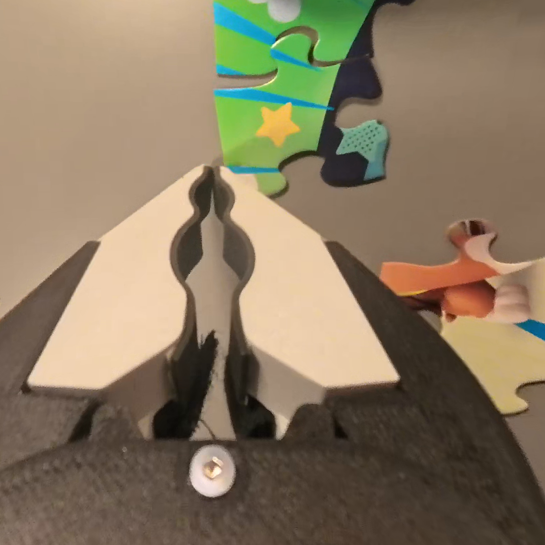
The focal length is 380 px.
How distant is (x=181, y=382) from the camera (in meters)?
0.08

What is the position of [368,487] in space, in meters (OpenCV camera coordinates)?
(0.011, 0.026, 0.056)

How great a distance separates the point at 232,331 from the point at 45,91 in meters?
0.13

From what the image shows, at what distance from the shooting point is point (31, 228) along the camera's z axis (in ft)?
0.52

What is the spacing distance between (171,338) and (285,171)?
0.305 ft

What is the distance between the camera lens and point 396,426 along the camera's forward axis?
0.221 ft

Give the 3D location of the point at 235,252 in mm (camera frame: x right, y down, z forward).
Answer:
(-12, -7, 108)

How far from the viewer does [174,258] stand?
3.50 inches

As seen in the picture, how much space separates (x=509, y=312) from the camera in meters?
0.15

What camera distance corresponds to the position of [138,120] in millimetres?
146

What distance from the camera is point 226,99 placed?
0.14 m

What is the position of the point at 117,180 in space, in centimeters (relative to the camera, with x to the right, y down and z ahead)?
(-6.8, -4.0, 15.2)

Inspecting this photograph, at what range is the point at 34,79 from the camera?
0.475 feet

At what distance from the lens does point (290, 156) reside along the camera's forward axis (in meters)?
0.14
